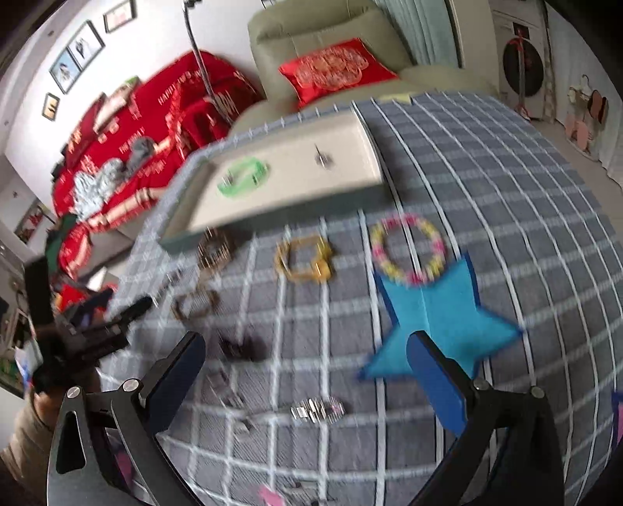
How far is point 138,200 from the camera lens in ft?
3.356

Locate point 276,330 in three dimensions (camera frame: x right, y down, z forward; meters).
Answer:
(-0.024, 0.054, 0.194)

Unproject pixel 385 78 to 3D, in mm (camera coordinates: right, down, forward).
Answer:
(303, -706, 656)

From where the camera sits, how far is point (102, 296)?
23.0cm

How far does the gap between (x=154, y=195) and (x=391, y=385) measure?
50.40 inches

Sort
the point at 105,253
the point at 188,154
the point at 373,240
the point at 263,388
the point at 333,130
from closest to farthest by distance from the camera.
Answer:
1. the point at 263,388
2. the point at 373,240
3. the point at 333,130
4. the point at 188,154
5. the point at 105,253

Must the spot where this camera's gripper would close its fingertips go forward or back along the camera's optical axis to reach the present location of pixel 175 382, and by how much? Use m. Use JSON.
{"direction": "back", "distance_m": 0.051}

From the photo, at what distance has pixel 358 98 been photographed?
24.51 inches

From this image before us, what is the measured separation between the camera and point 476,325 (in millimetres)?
138

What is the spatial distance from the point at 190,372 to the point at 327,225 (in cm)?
18.7

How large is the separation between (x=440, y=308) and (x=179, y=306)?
265 mm

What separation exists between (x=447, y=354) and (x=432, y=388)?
7.8 centimetres

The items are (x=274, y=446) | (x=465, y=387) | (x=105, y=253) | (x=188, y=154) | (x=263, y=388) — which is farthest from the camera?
(x=105, y=253)

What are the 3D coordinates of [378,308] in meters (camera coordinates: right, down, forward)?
(0.056, 0.032, 0.175)

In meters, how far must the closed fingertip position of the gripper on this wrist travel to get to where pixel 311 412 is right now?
0.070

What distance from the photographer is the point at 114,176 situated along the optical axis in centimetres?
117.0

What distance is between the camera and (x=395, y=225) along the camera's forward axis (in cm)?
21.0

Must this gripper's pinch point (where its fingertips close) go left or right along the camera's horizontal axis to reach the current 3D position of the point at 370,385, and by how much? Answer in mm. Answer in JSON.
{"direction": "right", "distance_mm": 44}

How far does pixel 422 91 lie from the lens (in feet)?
1.774

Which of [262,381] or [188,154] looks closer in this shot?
[262,381]

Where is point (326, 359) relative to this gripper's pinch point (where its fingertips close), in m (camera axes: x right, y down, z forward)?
(0.015, 0.032, 0.038)

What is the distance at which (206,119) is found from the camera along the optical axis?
30.99 inches

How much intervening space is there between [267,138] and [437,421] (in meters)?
0.432

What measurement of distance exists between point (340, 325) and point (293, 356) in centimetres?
4.4

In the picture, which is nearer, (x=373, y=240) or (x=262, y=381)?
(x=262, y=381)

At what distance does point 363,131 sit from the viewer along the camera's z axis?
27.6cm

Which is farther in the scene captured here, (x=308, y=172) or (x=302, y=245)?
(x=308, y=172)
